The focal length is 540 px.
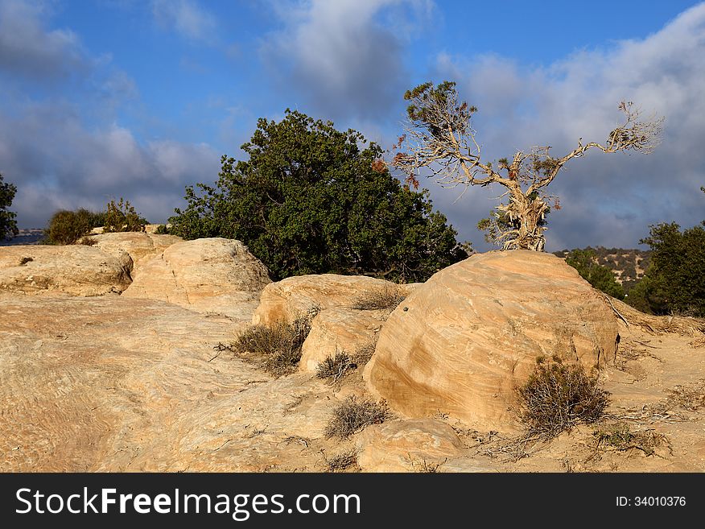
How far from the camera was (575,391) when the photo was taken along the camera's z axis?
6.77m

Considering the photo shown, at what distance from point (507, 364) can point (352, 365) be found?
10.3 feet

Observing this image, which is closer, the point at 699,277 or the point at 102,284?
the point at 102,284

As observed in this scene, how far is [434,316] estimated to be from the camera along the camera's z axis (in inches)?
311

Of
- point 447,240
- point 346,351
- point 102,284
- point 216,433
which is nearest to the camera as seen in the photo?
point 216,433

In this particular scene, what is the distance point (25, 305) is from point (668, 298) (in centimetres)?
2658

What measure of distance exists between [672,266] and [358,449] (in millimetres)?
24280

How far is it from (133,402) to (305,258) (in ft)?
42.2

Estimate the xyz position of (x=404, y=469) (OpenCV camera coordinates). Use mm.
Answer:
(600, 2373, 6223)

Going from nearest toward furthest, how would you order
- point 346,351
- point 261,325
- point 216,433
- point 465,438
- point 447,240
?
point 465,438 < point 216,433 < point 346,351 < point 261,325 < point 447,240

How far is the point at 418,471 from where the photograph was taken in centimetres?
608

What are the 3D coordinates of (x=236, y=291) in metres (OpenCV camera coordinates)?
(-3.53, 0.80, 16.33)

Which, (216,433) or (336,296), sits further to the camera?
(336,296)

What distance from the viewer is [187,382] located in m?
10.4

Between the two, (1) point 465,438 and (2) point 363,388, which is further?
(2) point 363,388

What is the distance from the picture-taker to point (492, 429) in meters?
7.11

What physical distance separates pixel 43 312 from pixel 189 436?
722cm

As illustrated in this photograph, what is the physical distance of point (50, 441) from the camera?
8.61 meters

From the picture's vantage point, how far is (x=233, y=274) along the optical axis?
1670 centimetres

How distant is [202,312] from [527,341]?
9752 mm

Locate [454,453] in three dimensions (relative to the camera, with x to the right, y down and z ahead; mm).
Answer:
(1220, 2266, 6449)

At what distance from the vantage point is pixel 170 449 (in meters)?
8.27

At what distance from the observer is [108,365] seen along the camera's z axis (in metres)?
11.1
